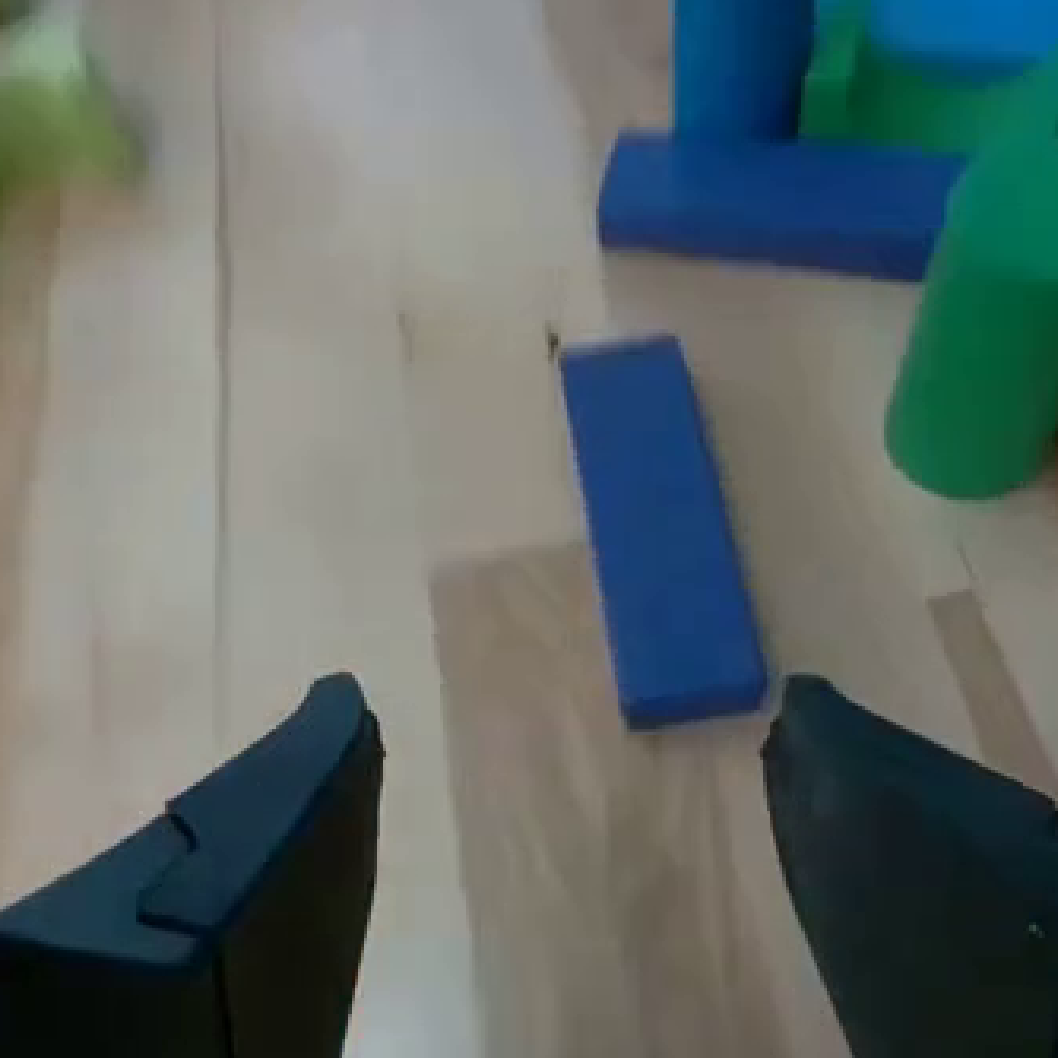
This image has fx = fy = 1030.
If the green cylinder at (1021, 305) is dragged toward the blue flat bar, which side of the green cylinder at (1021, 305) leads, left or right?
left
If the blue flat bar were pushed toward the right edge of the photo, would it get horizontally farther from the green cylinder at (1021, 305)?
no
